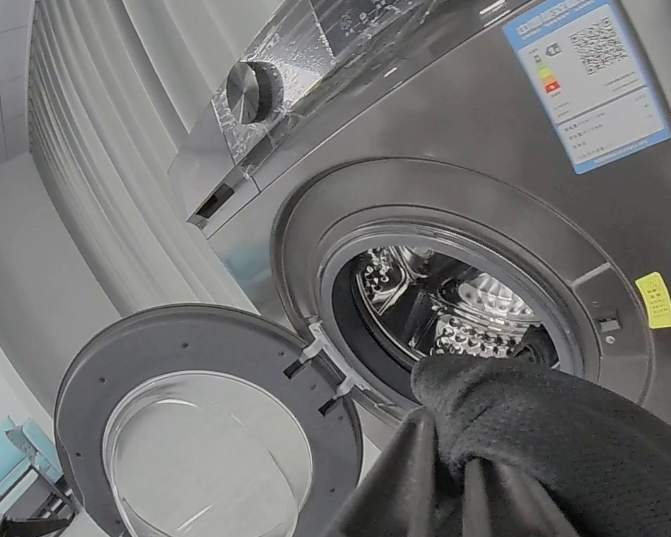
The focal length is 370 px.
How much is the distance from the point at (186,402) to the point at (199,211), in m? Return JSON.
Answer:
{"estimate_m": 0.255}
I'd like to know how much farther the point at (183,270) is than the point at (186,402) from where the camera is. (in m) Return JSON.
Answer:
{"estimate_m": 1.542}
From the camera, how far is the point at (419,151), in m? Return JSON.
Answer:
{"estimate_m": 0.264}
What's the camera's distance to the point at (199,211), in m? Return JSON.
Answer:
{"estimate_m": 0.523}
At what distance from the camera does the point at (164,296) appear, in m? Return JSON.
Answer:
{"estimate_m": 2.454}
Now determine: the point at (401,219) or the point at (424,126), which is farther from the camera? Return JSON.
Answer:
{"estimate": "point at (401,219)"}
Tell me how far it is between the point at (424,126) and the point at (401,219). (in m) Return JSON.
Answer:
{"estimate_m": 0.099}
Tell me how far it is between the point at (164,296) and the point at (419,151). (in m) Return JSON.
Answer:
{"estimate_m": 2.518}
